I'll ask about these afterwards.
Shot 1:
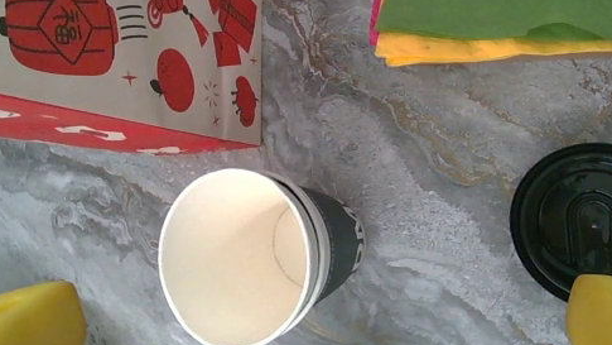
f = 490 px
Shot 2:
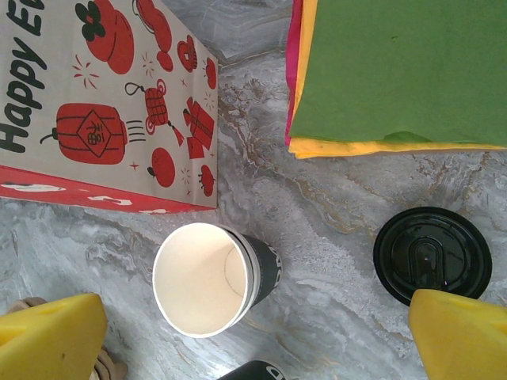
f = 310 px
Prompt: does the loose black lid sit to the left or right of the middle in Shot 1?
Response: Right.

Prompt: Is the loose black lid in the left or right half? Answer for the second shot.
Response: Right.

